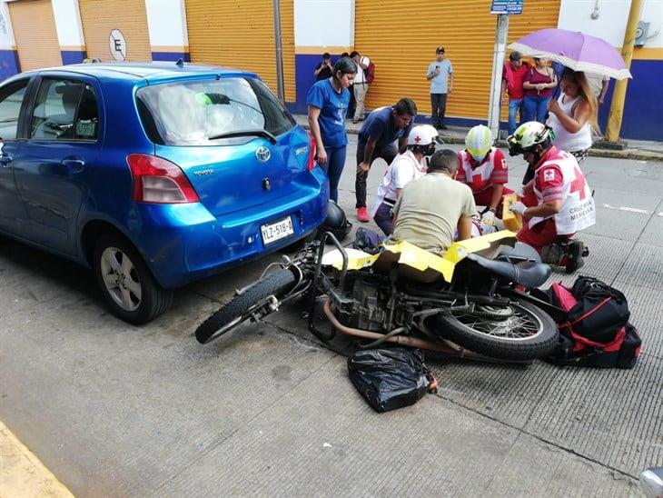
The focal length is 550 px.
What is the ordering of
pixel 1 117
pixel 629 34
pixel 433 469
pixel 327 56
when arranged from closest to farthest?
pixel 433 469, pixel 1 117, pixel 629 34, pixel 327 56

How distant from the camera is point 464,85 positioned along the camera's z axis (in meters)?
12.4

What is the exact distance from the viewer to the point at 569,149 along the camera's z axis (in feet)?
16.8

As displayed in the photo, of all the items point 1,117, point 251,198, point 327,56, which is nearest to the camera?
point 251,198

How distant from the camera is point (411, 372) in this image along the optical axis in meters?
3.14

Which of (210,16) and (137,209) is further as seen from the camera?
(210,16)

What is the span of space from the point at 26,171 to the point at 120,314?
55.0 inches

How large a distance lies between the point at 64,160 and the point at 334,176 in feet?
9.42

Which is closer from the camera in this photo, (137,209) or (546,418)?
(546,418)

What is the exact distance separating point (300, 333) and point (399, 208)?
1.11m

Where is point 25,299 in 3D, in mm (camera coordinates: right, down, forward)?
(-2464, 406, 4438)

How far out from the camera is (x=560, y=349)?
11.0 ft

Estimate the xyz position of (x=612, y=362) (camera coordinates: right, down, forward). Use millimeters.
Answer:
(1706, 686, 3342)

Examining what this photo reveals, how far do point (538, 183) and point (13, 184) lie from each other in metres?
4.25

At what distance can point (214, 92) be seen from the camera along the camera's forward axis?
396 cm

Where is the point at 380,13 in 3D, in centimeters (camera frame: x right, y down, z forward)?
(120, -570, 1330)

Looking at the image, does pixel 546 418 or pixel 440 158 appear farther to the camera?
pixel 440 158

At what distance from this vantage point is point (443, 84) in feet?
39.5

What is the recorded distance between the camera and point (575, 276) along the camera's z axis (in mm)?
4723

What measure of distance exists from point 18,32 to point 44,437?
26.8 meters

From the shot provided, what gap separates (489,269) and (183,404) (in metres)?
1.94

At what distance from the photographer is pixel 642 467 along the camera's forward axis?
8.46ft

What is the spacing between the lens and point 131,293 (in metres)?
3.94
